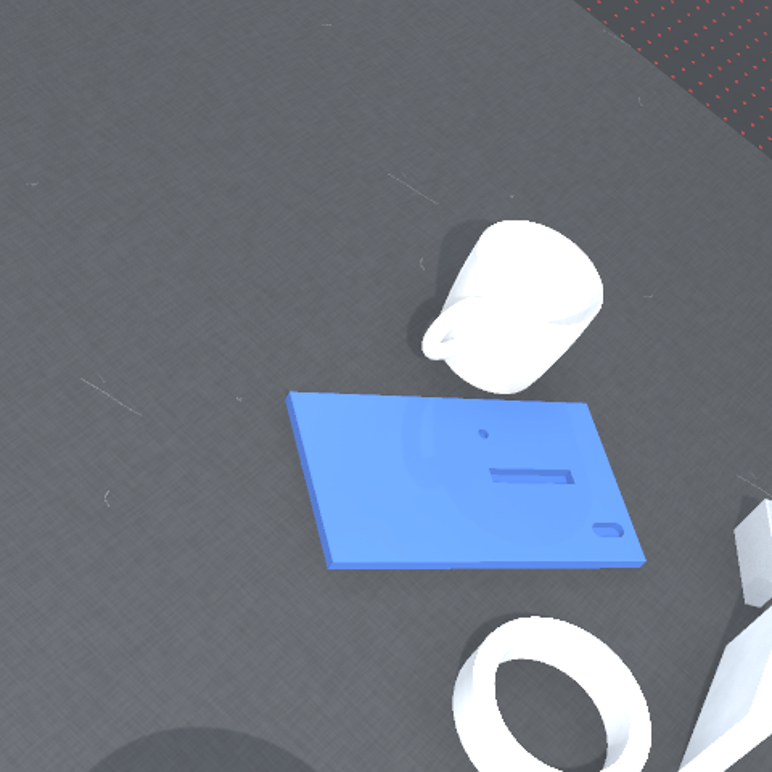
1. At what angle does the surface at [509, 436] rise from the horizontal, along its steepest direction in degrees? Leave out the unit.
0
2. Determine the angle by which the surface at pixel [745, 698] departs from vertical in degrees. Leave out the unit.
0
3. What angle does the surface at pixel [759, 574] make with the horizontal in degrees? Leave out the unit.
90
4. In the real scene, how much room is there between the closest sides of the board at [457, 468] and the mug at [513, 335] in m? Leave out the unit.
0.01
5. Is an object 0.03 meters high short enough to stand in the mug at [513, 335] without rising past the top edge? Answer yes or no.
yes
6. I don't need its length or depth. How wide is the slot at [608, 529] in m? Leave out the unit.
0.01
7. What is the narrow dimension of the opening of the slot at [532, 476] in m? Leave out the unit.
0.01
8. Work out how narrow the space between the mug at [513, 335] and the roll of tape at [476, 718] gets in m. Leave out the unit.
0.16
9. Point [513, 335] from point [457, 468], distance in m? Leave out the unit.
0.08
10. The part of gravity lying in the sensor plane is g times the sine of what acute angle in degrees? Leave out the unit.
45
